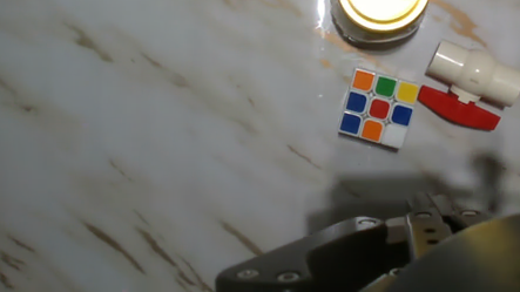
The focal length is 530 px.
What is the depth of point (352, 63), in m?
0.481
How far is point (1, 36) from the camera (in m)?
0.486
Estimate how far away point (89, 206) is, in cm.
48.9
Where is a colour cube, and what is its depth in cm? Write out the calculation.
Location: (382, 96)
Endpoints: (369, 140), (387, 76)
Apparent span = sqrt((387 - 369)^2 + (140 - 76)^2) = 66 px
Actual span: about 5.3 cm
Depth = focal length * actual span / apparent span = 530 * 5.3 / 66 = 42.6 cm
